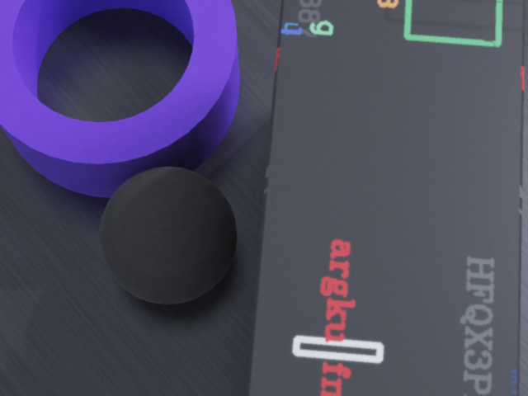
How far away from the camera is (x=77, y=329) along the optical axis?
0.443m

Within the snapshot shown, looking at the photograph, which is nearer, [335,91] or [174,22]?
[335,91]

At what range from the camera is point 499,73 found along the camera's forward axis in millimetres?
260

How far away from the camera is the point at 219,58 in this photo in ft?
1.402

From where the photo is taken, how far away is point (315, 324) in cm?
24.2

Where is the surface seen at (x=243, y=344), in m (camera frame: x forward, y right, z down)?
(0.441, -0.009, 0.063)

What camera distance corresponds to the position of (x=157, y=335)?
1.452ft

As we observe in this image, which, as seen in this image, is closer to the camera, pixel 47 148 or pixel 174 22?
pixel 47 148

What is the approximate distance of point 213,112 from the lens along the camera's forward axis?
0.427m

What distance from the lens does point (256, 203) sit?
0.459 meters

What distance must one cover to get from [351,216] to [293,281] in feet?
0.071

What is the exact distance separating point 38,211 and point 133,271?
0.077 metres

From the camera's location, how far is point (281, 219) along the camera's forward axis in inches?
9.82

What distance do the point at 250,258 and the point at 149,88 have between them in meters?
0.093

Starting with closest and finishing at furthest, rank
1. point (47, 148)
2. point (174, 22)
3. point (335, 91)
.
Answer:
point (335, 91) < point (47, 148) < point (174, 22)

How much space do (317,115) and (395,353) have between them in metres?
0.062

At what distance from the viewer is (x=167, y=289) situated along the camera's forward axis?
40.7 cm

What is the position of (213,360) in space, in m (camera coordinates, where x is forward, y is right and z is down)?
(0.440, -0.022, 0.069)

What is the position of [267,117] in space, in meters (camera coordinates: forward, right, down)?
(0.471, 0.002, -0.037)

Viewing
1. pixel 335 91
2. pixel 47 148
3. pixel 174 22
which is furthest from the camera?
pixel 174 22

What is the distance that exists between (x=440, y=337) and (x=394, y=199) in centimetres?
3.5

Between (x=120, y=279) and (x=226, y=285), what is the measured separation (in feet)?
0.181
